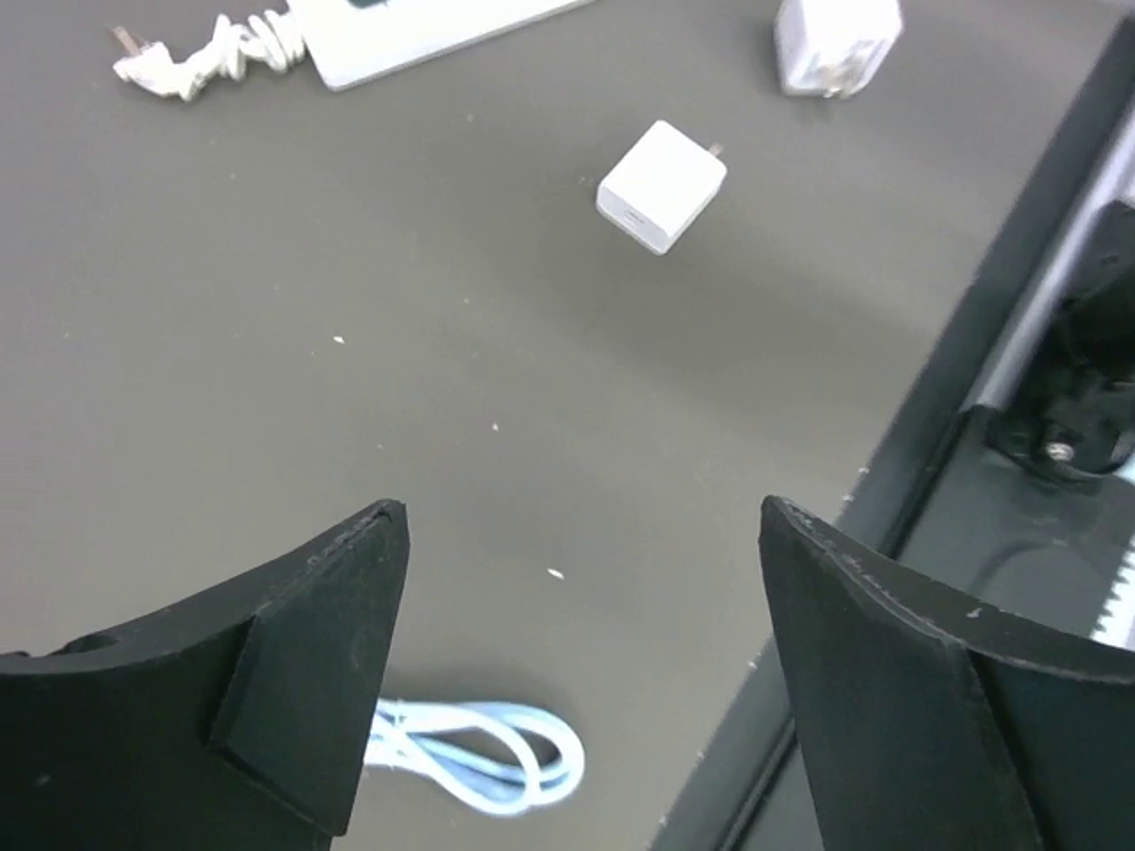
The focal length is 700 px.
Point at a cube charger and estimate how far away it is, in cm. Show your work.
Pixel: (660, 185)
Endpoints: (622, 230), (696, 144)
Apparent size = √((696 - 622)² + (230 - 144)²) = 113 px
Real size ≈ 6.6 cm
Depth = focal length × real size / apparent size = 700 × 6.6 / 113 = 40.9 cm
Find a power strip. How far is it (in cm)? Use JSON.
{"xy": [426, 32], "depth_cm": 43.4}
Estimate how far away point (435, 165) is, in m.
0.44
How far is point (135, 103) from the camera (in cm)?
43.5
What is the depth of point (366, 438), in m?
0.40
